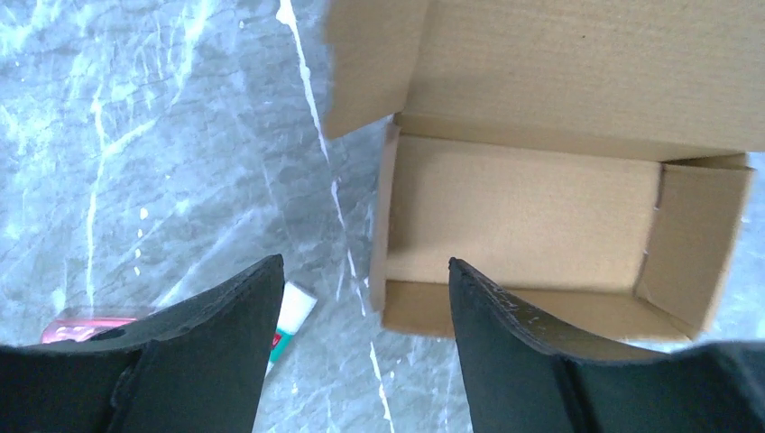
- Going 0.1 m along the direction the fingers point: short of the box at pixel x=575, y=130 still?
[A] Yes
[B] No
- B
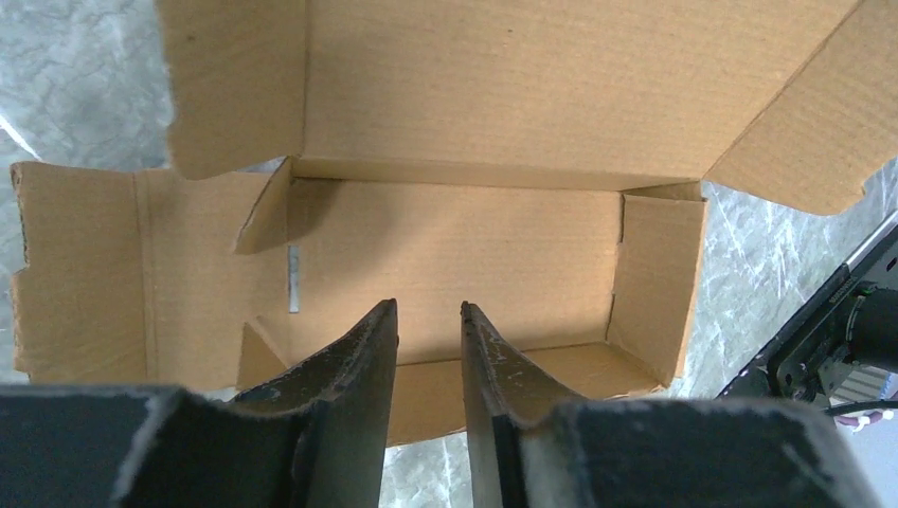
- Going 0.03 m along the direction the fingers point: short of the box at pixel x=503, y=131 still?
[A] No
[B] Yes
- B
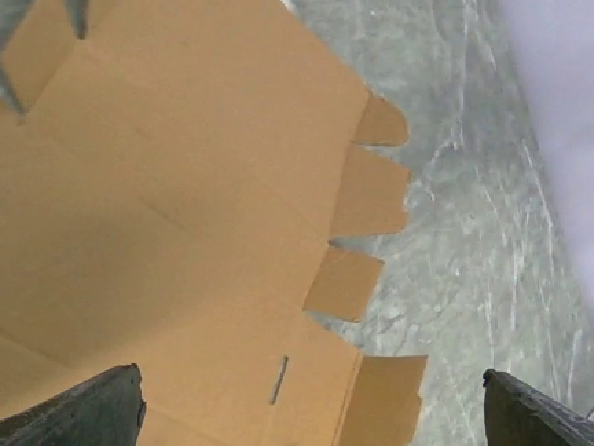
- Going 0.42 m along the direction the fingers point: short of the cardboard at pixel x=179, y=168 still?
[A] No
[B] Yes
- A
